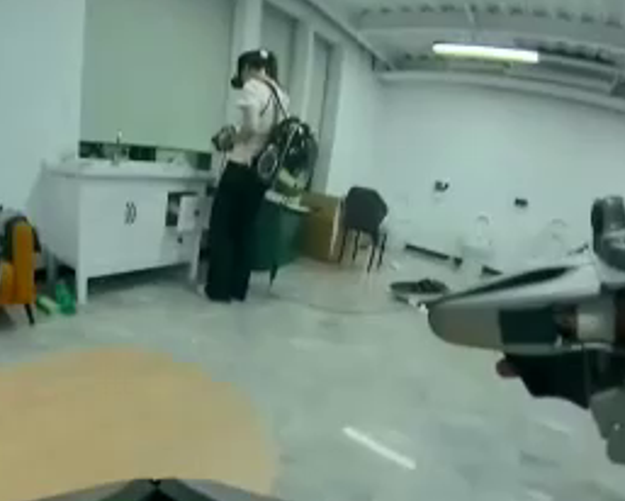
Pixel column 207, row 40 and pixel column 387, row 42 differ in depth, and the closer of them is pixel column 207, row 40.
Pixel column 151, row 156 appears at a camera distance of two hundred sixty-four centimetres.
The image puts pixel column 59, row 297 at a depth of one hundred sixty-one centimetres.
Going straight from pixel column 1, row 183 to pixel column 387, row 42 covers four hundred seventy centimetres.
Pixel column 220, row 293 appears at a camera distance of two hundred twenty centimetres.
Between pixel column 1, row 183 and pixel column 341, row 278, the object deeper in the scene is pixel column 341, row 278.
